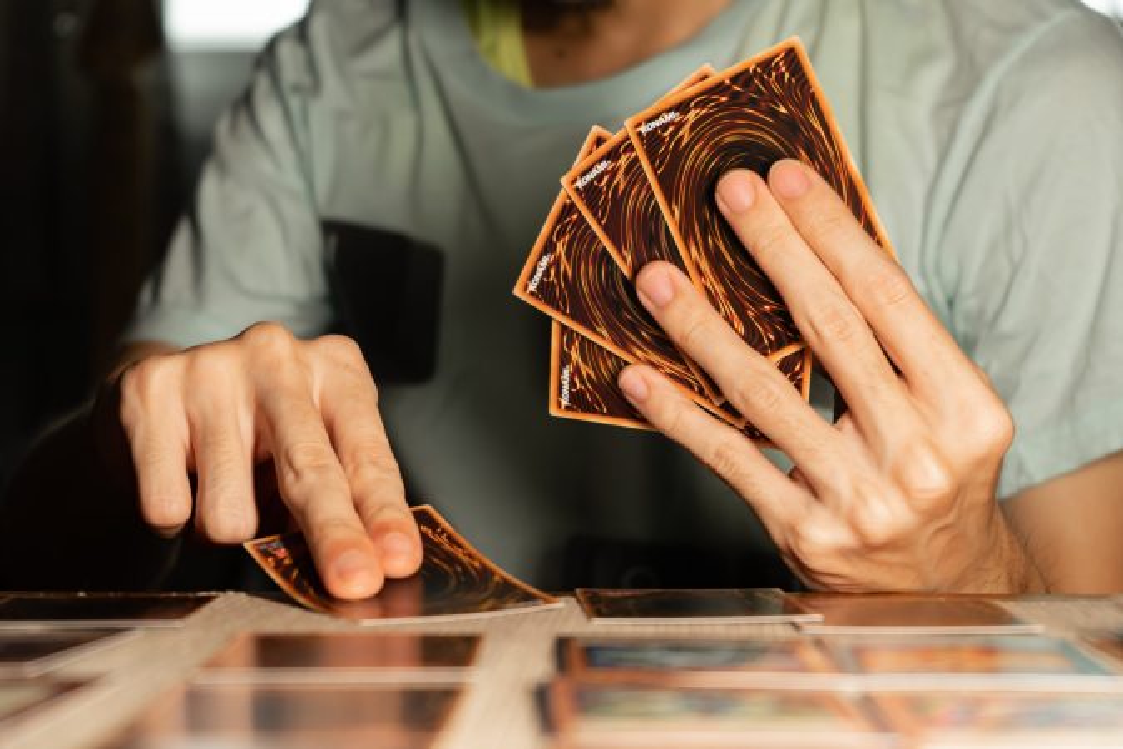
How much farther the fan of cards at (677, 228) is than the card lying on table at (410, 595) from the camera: 8.0 cm.
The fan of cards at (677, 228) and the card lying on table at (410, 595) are 15.4 cm apart.
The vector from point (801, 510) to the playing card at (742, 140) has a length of 11.7 cm.
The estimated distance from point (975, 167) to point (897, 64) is 6.2 cm.
